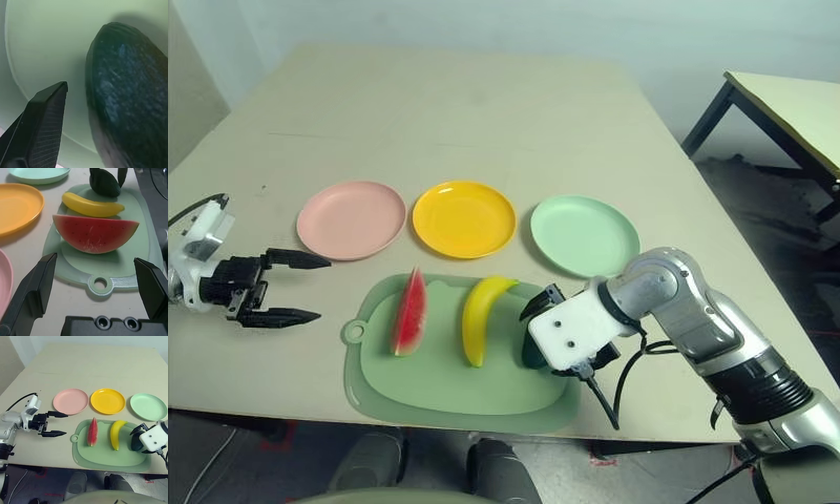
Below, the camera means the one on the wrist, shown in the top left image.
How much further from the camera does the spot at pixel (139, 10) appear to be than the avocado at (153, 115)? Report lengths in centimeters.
4.1

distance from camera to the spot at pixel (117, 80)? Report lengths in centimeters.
10.7

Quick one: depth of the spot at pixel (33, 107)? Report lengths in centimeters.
10.4

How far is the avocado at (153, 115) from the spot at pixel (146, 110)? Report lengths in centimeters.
0.3

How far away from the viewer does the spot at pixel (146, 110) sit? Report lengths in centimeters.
10.2

